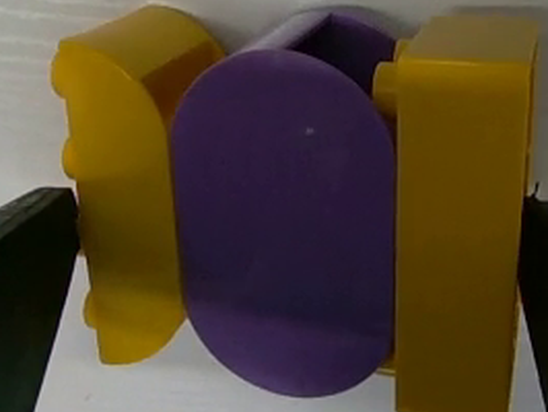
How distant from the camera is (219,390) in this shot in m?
0.197

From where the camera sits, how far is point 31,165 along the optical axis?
17.8 centimetres

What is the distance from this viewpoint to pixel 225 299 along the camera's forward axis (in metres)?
0.144

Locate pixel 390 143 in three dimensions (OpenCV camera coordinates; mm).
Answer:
(18, -10, 125)

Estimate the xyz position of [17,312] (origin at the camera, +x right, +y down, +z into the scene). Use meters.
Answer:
(-0.039, 0.016, 0.129)

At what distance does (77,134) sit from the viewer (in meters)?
0.141

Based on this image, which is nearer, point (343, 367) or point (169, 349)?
point (343, 367)

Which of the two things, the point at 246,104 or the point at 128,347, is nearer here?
the point at 246,104

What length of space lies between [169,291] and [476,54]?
2.66 inches

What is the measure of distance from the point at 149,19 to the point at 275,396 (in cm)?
9.5

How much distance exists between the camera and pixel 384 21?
0.515 ft

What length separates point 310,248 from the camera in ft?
0.446

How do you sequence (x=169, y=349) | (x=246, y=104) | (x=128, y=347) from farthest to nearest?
(x=169, y=349) > (x=128, y=347) > (x=246, y=104)

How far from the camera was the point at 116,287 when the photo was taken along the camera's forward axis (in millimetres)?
151

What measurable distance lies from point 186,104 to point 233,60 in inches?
0.44

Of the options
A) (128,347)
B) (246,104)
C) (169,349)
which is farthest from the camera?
(169,349)

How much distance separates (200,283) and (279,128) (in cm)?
3.3

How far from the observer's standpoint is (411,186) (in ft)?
0.416

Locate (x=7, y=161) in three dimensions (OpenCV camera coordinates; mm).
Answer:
(-57, -10, 178)

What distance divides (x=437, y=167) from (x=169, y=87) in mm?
48

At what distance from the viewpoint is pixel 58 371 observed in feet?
0.655
